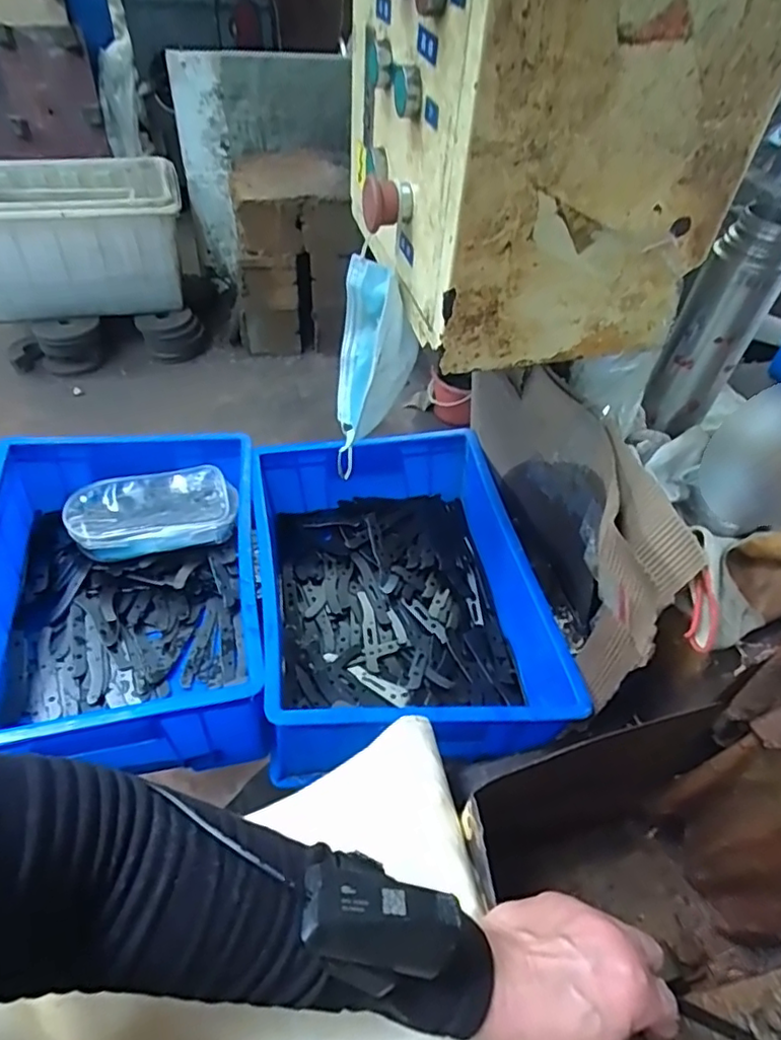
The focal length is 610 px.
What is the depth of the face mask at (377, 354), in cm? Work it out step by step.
Endpoints: (362, 253), (345, 480)
Actual size ≈ 20.5 cm
Size in pixels = √((362 − 345)² + (480 − 253)²) = 228 px
Distance from the camera = focal length × actual size ÷ size in pixels = 610 × 20.5 ÷ 228 = 54.8 cm
